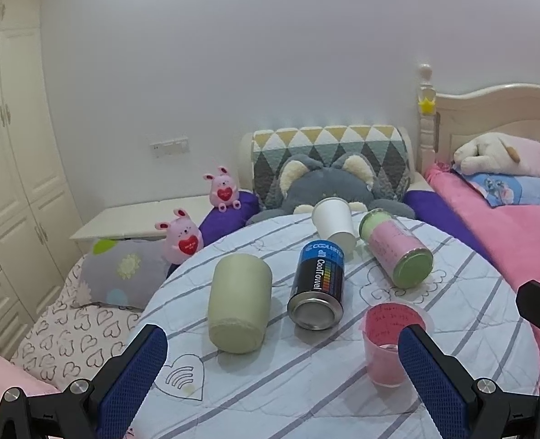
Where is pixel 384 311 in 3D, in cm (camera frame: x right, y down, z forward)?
(11.0, 8.7, 24.4)

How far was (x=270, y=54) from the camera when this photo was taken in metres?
1.113

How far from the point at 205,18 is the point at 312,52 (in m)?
0.532

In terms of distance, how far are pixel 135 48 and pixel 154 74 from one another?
0.208 m

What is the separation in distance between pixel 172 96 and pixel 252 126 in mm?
447

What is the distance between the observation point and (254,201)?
1.142 m

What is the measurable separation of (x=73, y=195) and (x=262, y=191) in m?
1.481

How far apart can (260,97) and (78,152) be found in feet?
4.097

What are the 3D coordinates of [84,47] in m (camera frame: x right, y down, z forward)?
(-1.107, -1.057, 1.159)

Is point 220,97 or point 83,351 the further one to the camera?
point 220,97

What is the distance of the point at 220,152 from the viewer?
1390 millimetres

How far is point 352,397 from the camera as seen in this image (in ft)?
0.727

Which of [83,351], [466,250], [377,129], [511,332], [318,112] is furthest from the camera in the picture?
[318,112]

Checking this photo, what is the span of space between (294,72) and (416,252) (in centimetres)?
108.4

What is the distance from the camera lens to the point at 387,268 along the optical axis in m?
0.353

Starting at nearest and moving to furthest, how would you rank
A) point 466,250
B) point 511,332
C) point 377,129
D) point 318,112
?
point 511,332, point 466,250, point 377,129, point 318,112

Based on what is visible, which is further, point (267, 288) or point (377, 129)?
point (377, 129)

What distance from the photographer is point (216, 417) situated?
218mm

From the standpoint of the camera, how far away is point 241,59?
114.3 cm

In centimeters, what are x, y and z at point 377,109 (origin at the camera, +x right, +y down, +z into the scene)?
(48.5, -51.5, 115.3)

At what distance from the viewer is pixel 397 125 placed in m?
1.169

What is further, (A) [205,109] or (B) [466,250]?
(A) [205,109]

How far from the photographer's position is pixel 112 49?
45.85 inches
